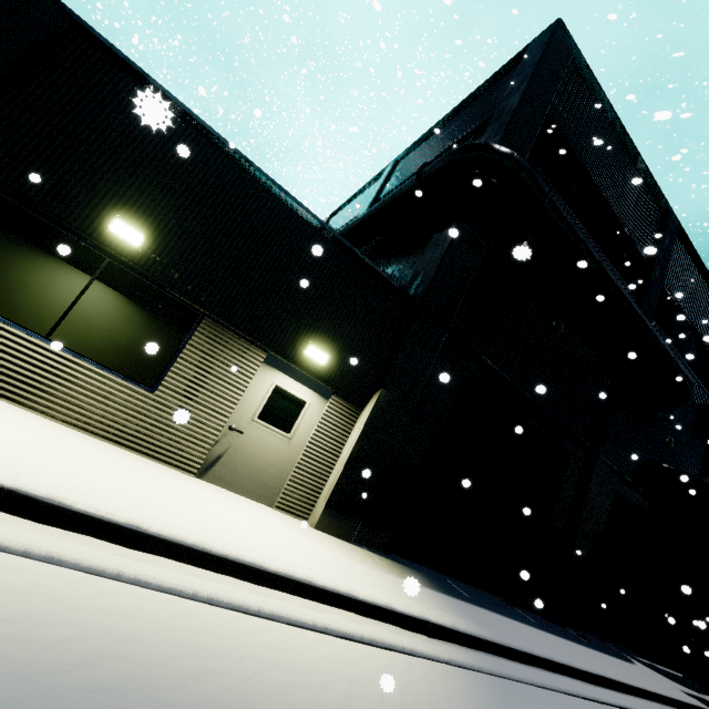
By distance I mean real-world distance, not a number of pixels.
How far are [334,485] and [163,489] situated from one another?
3.07 m

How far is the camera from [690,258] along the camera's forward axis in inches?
581

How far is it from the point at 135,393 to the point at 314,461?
3209mm

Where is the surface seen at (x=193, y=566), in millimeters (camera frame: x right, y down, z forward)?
(-1551, 2042, 3412)

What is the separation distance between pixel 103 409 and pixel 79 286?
5.96 ft

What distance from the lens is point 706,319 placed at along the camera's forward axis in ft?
50.7

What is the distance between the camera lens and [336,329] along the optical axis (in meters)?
6.95

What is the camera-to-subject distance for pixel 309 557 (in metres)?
4.79

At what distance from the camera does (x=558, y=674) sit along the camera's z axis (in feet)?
20.1

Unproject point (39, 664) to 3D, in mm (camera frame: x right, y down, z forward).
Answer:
(-1664, 1634, 1871)

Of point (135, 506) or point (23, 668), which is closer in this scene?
point (23, 668)

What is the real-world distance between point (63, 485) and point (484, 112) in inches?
558

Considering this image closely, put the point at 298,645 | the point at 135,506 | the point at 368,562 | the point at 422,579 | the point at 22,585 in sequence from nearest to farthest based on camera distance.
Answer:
the point at 22,585
the point at 298,645
the point at 135,506
the point at 368,562
the point at 422,579

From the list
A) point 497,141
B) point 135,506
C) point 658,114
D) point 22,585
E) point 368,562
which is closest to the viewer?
point 22,585

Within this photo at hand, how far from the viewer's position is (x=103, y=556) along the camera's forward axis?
2.88 m

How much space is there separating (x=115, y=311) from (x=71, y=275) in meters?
0.73

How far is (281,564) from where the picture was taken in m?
3.92

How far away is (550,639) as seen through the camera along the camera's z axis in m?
7.48

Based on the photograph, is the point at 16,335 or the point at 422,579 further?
the point at 422,579

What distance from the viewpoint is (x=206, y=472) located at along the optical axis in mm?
5855

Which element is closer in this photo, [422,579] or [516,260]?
[422,579]

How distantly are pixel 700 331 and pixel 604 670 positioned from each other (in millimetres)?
14624

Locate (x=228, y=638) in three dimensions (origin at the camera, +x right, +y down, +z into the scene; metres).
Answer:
(-0.99, 2.24, 2.80)
